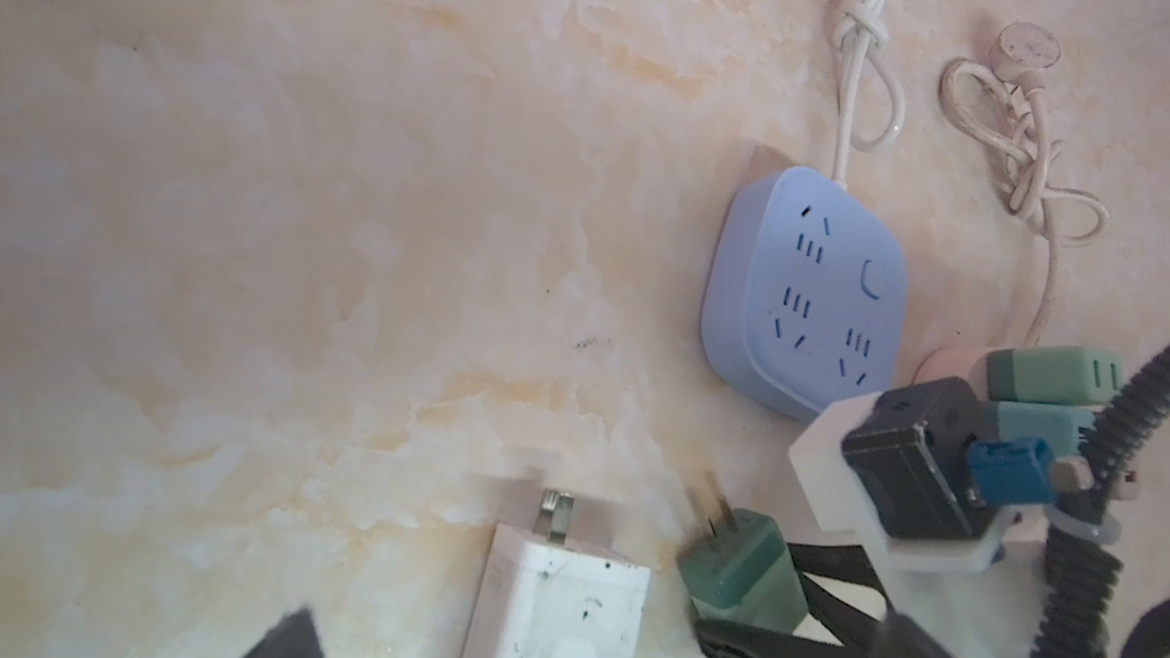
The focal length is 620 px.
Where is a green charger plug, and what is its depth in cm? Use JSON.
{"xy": [739, 572], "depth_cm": 24.7}
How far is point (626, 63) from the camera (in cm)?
27.3
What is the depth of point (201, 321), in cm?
18.8
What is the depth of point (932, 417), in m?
0.159
